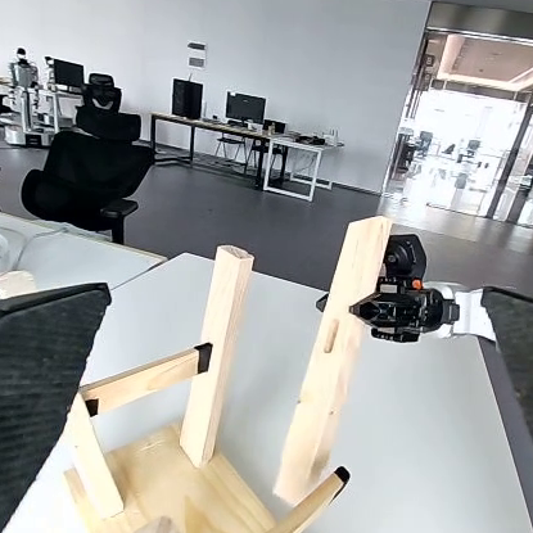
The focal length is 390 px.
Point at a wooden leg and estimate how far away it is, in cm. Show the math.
Position in the image: (310, 439)
Endpoints: (313, 353), (353, 364)
Size in pixels = √((353 − 313)² + (364 − 353)²) = 41 px
True size ≈ 3.6 cm
Depth = focal length × true size ÷ size in pixels = 390 × 3.6 ÷ 41 = 34.2 cm
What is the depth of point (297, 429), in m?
0.36
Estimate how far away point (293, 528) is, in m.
0.27
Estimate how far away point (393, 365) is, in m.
0.64
